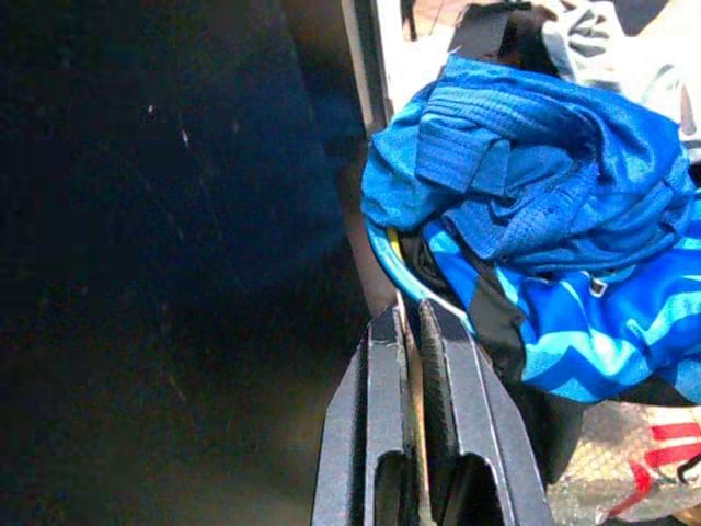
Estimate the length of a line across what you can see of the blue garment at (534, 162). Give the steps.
Real span ≈ 13.8 cm
Opposite edges: (509, 264), (556, 79)
Apparent span = √((556 - 509)² + (264 - 79)²) = 191 px
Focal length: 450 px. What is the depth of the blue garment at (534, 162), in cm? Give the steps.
Distance = focal length · real span / apparent span = 450 · 13.8 / 191 = 32.5 cm
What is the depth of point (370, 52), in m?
1.17
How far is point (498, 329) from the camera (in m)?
0.31
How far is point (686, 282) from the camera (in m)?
0.28
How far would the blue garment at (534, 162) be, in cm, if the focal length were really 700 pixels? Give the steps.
Distance = focal length · real span / apparent span = 700 · 13.8 / 191 = 50.6 cm
